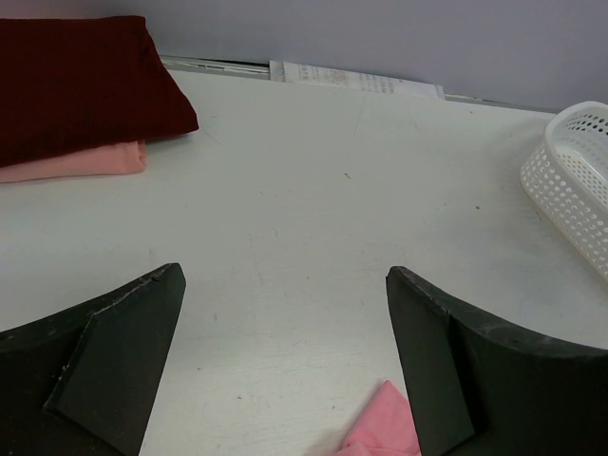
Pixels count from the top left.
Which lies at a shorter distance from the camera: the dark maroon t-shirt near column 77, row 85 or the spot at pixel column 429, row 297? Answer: Looking at the dark maroon t-shirt near column 77, row 85 and the spot at pixel column 429, row 297, the camera sits closer to the spot at pixel column 429, row 297.
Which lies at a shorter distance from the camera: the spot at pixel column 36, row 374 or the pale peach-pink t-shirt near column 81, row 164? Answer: Looking at the spot at pixel column 36, row 374 and the pale peach-pink t-shirt near column 81, row 164, the camera sits closer to the spot at pixel column 36, row 374.
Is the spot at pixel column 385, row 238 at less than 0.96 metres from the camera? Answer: yes
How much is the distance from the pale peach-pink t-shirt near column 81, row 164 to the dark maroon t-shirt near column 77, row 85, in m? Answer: Going straight from the pale peach-pink t-shirt near column 81, row 164 to the dark maroon t-shirt near column 77, row 85 covers 0.088 metres.
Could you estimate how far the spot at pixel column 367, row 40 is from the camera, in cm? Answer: The spot at pixel column 367, row 40 has a depth from the camera of 58.5 centimetres.
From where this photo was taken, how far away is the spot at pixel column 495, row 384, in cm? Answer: The estimated depth of the spot at pixel column 495, row 384 from the camera is 6.8 centimetres.
